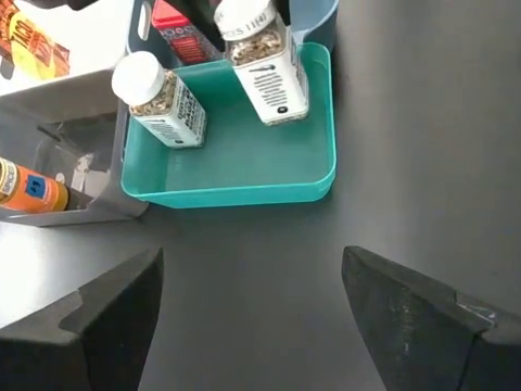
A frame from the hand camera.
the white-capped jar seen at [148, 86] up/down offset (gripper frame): up 0.04m
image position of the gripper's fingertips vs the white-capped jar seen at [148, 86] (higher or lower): lower
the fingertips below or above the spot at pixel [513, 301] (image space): above
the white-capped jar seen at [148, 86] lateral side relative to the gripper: left
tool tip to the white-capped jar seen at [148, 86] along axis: 0.20m
